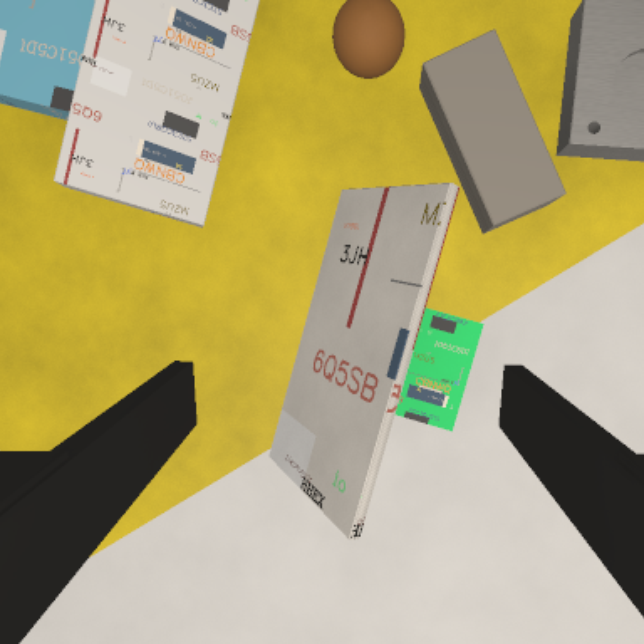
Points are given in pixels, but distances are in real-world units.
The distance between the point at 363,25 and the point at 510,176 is 11 cm.
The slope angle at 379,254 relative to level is 48°.
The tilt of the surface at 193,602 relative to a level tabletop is 0°.
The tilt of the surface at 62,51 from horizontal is 0°.
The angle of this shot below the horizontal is 81°.
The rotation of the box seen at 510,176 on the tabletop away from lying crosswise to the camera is 66°.
